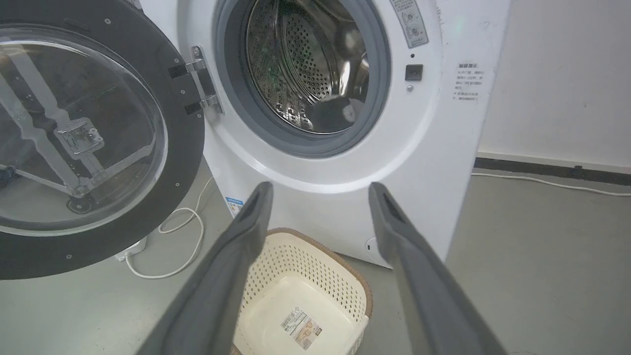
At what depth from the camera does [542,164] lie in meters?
0.775

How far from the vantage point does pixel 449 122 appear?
33.2 centimetres

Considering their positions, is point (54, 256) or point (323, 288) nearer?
point (54, 256)

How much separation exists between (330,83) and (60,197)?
694mm

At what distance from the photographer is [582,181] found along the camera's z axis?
73.7cm

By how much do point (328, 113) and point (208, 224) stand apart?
0.593 metres

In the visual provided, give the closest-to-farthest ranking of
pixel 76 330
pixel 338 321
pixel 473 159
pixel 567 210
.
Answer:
pixel 473 159 < pixel 338 321 < pixel 76 330 < pixel 567 210

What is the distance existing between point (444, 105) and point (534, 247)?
0.558 meters

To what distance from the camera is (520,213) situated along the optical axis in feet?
2.264

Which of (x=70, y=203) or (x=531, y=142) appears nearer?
(x=70, y=203)

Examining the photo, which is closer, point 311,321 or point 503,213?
point 311,321

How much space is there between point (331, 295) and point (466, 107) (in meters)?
0.472

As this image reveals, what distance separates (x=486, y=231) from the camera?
2.172 ft

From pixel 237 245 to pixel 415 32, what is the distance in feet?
1.137

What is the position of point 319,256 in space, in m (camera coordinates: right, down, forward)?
(0.012, 0.180, 0.536)

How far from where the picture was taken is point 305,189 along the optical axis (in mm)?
551

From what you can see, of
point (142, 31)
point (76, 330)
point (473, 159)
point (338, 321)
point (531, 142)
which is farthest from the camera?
point (531, 142)

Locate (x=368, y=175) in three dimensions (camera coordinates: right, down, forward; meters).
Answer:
(0.106, 0.000, 0.464)

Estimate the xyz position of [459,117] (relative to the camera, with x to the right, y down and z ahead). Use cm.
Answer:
(19.7, -7.9, 32.3)

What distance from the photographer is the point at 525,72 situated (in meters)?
0.673

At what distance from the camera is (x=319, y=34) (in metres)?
0.698

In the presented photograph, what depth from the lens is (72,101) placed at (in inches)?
13.26

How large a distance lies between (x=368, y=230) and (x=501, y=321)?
329mm
